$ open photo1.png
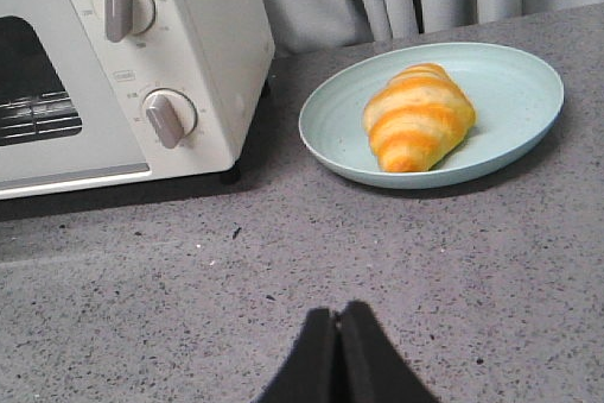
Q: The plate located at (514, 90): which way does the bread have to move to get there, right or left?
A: right
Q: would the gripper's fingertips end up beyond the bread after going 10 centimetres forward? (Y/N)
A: N
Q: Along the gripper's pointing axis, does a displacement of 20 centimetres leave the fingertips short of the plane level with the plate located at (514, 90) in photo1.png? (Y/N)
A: Y
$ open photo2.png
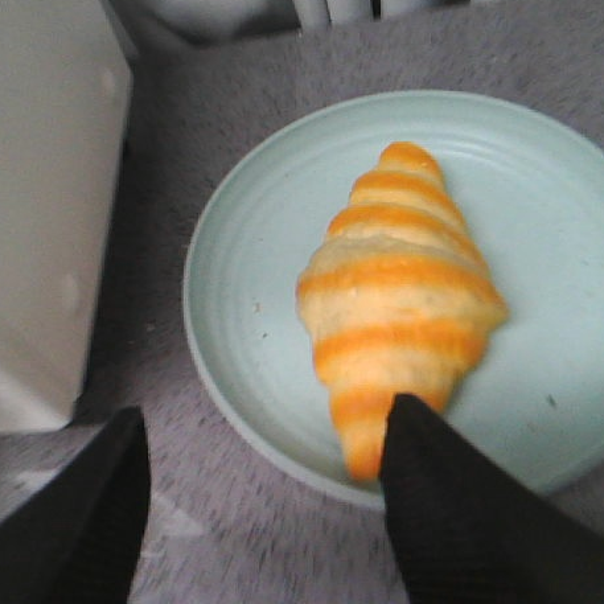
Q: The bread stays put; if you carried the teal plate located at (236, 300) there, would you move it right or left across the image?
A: right
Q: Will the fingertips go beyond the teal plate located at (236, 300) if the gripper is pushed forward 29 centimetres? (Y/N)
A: Y
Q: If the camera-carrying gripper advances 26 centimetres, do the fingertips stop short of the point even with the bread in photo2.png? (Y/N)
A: N
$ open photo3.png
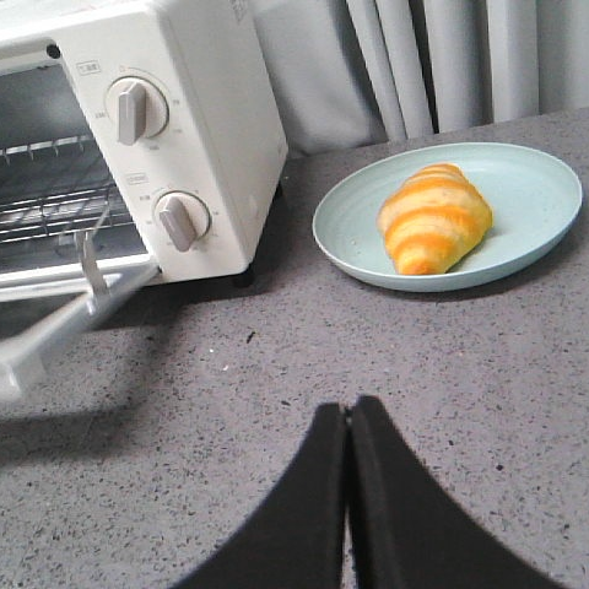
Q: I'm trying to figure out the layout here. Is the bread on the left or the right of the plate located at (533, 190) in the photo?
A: left
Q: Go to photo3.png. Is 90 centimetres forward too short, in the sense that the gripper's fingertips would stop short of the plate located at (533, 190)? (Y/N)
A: N
